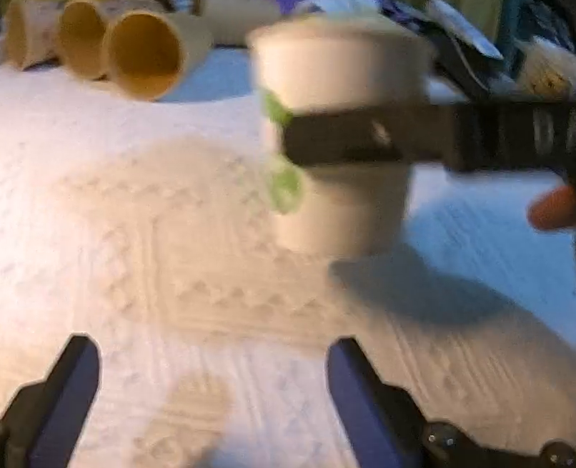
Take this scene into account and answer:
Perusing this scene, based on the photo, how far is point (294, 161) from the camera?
5.45 inches

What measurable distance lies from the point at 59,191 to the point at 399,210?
0.17m

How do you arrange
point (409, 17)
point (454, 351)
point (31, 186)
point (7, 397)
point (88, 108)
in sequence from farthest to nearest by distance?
point (409, 17)
point (88, 108)
point (31, 186)
point (454, 351)
point (7, 397)

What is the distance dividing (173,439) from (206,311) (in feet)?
0.20

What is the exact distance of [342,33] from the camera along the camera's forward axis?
0.13 meters

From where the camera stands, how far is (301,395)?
0.523 feet

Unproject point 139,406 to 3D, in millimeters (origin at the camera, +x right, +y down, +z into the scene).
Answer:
(-51, 62, 141)

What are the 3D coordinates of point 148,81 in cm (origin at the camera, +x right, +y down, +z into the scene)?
(-10.6, -12.1, 31.7)

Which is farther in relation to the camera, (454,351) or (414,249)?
(414,249)

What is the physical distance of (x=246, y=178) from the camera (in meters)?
0.26

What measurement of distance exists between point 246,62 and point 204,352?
310mm

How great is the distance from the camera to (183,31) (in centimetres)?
28.8

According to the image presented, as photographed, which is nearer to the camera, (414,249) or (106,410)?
(106,410)

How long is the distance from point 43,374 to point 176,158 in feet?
0.52

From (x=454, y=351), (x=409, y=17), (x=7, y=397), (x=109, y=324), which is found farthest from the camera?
(x=409, y=17)

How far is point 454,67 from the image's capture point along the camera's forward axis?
0.44m

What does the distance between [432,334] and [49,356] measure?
16.6 centimetres

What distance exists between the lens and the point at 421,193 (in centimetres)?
28.1

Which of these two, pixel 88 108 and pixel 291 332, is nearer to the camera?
pixel 291 332

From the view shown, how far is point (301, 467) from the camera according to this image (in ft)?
0.45

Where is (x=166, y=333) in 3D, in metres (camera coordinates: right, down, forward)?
(-0.048, 0.040, 0.167)

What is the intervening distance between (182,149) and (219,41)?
0.625 feet

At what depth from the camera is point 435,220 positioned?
10.30 inches
